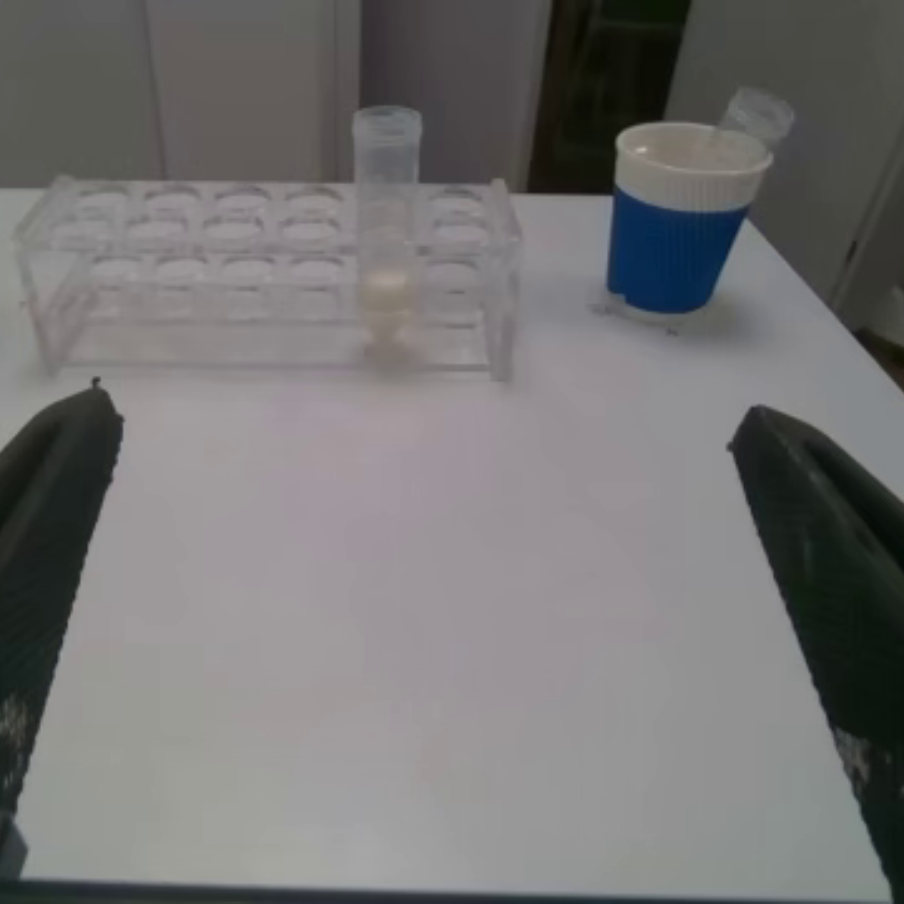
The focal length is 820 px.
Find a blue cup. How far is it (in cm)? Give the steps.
Position in the image: (691, 166)
Edges: (681, 315), (697, 123)
Size in pixels = √((697 − 681)² + (315 − 123)²) = 193 px
True size ≈ 10.5 cm
Depth = focal length × true size / size in pixels = 820 × 10.5 / 193 = 44.6 cm
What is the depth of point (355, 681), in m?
0.276
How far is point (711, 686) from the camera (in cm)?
27.4
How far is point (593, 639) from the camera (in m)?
0.290
